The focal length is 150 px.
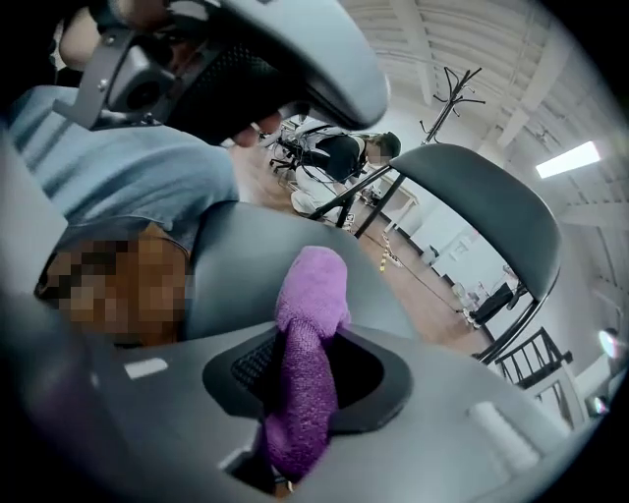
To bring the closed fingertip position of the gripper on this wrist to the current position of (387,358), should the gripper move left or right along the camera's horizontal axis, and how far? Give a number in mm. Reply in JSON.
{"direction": "right", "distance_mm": 40}

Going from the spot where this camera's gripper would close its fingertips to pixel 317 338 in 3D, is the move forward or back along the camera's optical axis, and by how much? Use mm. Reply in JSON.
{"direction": "back", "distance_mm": 30}

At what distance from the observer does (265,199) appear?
1.26m

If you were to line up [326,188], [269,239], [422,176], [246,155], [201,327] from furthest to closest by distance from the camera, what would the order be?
[246,155] > [326,188] > [422,176] > [269,239] > [201,327]

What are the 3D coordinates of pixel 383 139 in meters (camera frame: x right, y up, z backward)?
(0.512, 0.780, -0.860)

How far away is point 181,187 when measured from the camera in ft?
0.49

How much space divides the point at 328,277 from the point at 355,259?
0.24 m

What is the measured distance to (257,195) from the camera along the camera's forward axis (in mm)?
1251

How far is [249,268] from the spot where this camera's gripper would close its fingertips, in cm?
9.9

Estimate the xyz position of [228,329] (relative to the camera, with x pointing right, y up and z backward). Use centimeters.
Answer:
(-7.5, -7.3, -11.3)

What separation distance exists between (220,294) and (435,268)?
326.9cm

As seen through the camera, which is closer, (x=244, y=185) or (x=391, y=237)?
(x=244, y=185)

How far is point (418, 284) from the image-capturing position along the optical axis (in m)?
1.46

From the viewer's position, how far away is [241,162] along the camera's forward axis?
1.74m

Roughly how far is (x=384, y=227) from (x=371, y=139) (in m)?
1.86

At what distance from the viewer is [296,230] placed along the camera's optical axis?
287mm

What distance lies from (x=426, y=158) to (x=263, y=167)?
6.996 ft

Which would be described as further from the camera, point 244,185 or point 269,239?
point 244,185

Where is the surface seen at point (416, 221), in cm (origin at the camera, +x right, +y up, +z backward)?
(210.0, 53.7, -261.7)

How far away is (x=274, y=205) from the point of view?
4.075 feet

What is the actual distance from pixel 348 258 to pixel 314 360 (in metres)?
0.26

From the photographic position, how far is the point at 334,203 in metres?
0.38

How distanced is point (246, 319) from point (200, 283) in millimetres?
61

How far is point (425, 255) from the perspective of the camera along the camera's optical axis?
2316mm

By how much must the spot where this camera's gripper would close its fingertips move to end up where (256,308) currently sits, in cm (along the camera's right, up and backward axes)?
(-5.0, -0.9, -3.4)

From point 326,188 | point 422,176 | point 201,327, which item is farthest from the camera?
point 326,188

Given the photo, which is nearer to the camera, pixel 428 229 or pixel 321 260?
pixel 321 260
